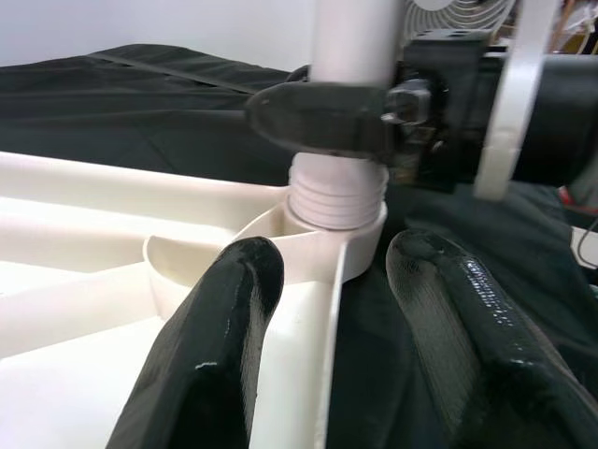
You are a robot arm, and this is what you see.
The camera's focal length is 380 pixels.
[request] Depth to the surface at (389, 374), please. Use cm.
[reply] Approx. 16.3 cm
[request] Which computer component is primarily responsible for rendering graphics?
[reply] The graphics processing unit (GPU).
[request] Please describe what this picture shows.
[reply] The picture shows two dark gripper fingers near the corner of a white plastic structure, where a white cylindrical post stands upright beside a second, black gripper-like device, with black fabric behind them.
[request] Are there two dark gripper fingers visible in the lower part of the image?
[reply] Yes, two dark gripper fingers extend into view from the bottom edge.
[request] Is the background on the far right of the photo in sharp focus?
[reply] No, the background on the far right appears somewhat blurred.
